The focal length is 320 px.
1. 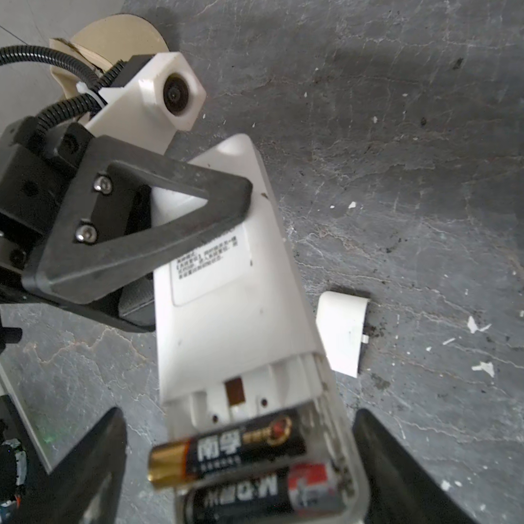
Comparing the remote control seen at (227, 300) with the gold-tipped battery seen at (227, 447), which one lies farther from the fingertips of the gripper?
the remote control
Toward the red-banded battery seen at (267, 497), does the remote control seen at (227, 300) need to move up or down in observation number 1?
down
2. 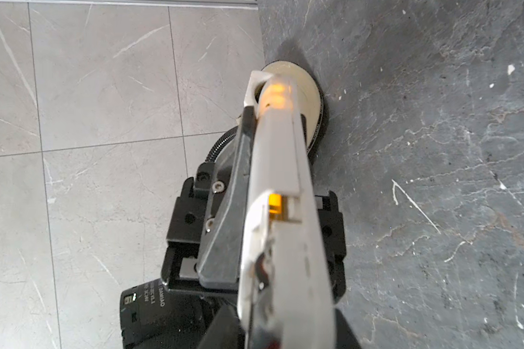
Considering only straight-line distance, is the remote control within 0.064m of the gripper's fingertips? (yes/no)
yes
